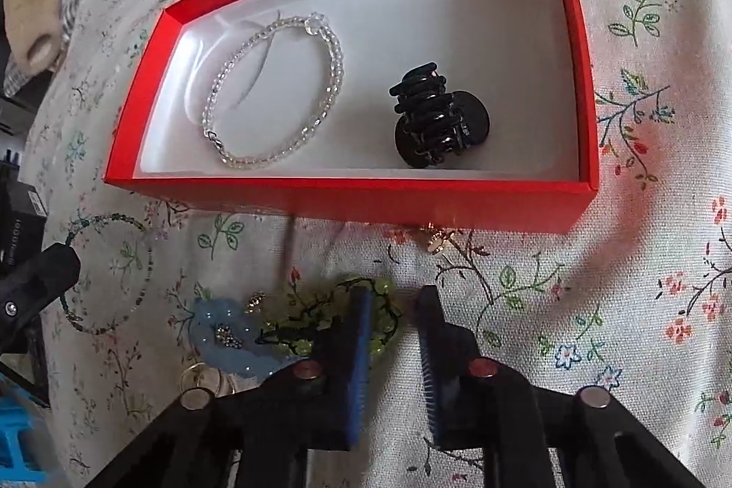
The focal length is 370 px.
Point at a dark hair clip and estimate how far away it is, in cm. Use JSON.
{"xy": [439, 122], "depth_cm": 8.4}
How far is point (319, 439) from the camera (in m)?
0.063
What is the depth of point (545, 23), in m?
0.087
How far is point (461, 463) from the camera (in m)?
0.103
